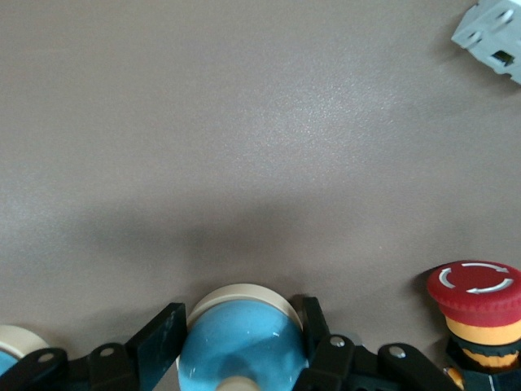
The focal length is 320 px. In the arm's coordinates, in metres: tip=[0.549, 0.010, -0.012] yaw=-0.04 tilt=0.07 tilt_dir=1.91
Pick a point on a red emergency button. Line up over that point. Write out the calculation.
Red emergency button: pixel (474, 297)
Spot straight below the gripper: (241, 311)
Error right in the image ~ 0.097 m
Error up in the image ~ 0.020 m
Image right, in the arm's axes = (cos(yaw), sin(yaw)) = (cos(-0.04), sin(-0.04)) = (0.999, -0.040)
Image up, in the arm's axes = (-sin(yaw), cos(yaw)) = (0.040, 0.999)
Move = error right * image right + error up * image up = 0.097 * (0.999, -0.040) + 0.020 * (0.040, 0.999) = (0.098, 0.016) m
Target = tip + move = (0.549, 0.010) + (0.098, 0.016) = (0.647, 0.026) m
Distance to move = sqrt(0.098**2 + 0.016**2) = 0.099 m
Already lined up (within 0.02 m)? 0.099 >= 0.02, so no
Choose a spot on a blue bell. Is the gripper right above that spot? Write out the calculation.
Blue bell: pixel (241, 346)
Spot straight below the gripper: (241, 311)
Error right in the image ~ 0.005 m
Error up in the image ~ 0.006 m (measured in the arm's xy plane; from this camera angle, the point appears below the landing spot)
Image right, in the arm's axes = (cos(yaw), sin(yaw)) = (cos(-0.04), sin(-0.04)) = (0.999, -0.040)
Image up, in the arm's axes = (-sin(yaw), cos(yaw)) = (0.040, 0.999)
Move = error right * image right + error up * image up = 0.005 * (0.999, -0.040) + 0.006 * (0.040, 0.999) = (0.005, 0.006) m
Target = tip + move = (0.549, 0.010) + (0.005, 0.006) = (0.554, 0.016) m
Distance to move = sqrt(0.005**2 + 0.006**2) = 0.008 m
Lined up (within 0.02 m)? 0.008 < 0.02, so yes
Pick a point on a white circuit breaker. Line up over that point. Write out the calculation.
White circuit breaker: pixel (492, 37)
Spot straight below the gripper: (241, 311)
Error right in the image ~ 0.110 m
Error up in the image ~ 0.127 m
Image right, in the arm's axes = (cos(yaw), sin(yaw)) = (cos(-0.04), sin(-0.04)) = (0.999, -0.040)
Image up, in the arm's axes = (-sin(yaw), cos(yaw)) = (0.040, 0.999)
Move = error right * image right + error up * image up = 0.110 * (0.999, -0.040) + 0.127 * (0.040, 0.999) = (0.115, 0.122) m
Target = tip + move = (0.549, 0.010) + (0.115, 0.122) = (0.664, 0.132) m
Distance to move = sqrt(0.115**2 + 0.122**2) = 0.168 m
Already lined up (within 0.02 m)? 0.168 >= 0.02, so no
